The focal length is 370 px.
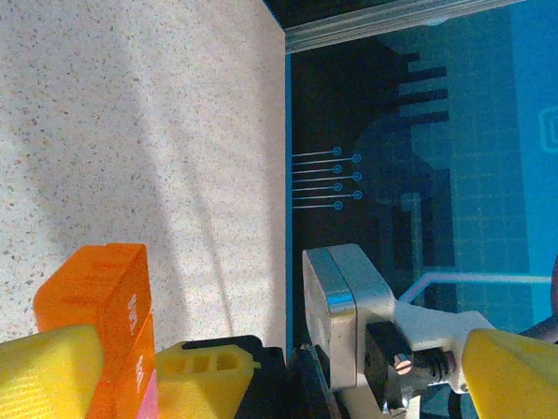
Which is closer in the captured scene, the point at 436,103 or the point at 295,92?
the point at 436,103

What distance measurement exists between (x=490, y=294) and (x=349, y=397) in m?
0.565

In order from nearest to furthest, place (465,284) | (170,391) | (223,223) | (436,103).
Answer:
(170,391), (223,223), (465,284), (436,103)

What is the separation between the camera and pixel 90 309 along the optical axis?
92 millimetres

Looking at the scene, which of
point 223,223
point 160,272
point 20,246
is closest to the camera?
point 20,246

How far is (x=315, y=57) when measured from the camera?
2.541 ft

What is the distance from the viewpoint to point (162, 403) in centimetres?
16.1

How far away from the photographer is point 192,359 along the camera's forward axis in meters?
0.167

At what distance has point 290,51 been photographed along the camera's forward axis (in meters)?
0.775

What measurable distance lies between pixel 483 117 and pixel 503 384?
677 millimetres

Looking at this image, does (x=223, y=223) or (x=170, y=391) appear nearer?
(x=170, y=391)

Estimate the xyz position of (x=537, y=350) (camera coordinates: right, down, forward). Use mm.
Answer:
(54, 29, 75)

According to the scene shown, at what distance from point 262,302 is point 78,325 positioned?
20.12 inches

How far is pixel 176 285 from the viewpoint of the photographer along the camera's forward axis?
39.2cm

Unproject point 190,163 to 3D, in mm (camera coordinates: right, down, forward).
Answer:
(-104, -54, 427)

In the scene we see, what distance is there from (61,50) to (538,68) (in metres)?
0.709

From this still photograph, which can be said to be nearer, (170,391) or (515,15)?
(170,391)

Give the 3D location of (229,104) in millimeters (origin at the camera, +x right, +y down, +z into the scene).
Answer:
(-71, -151, 522)

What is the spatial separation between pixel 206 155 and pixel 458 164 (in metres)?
0.454

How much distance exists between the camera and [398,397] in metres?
0.108

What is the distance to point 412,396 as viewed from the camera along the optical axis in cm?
11.0

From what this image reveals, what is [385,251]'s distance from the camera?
2.227ft

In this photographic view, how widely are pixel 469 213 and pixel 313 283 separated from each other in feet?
1.948
